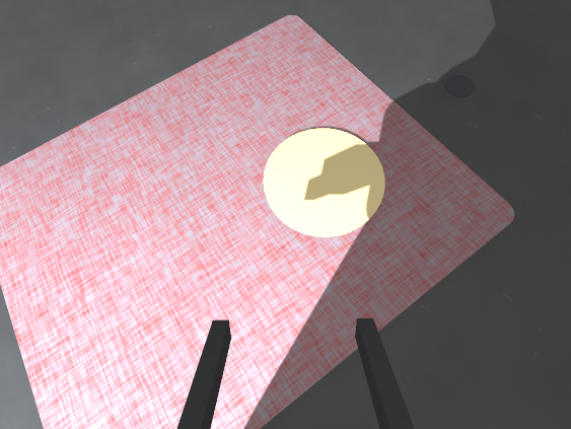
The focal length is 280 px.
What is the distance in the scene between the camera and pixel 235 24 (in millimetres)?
309

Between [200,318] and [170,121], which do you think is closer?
[200,318]

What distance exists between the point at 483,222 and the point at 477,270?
3.8cm

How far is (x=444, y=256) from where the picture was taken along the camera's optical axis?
204 millimetres

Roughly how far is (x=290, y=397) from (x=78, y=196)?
23.1cm

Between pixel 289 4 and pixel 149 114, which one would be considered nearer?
pixel 149 114

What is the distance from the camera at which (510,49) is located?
0.28 m

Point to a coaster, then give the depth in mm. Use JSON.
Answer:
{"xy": [324, 183], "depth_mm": 226}

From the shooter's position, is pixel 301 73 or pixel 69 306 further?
pixel 301 73

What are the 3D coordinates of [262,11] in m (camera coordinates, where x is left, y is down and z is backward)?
(0.026, -0.227, -0.315)

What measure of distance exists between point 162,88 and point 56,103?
4.26 inches

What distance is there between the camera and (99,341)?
0.20 m

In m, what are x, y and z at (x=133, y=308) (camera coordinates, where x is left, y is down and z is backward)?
(0.110, 0.068, -0.202)

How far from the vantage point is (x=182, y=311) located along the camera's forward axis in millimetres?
200

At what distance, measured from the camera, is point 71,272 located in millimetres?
215

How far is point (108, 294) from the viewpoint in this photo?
0.21m

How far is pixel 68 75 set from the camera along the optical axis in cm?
29.5

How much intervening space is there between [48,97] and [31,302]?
205 mm
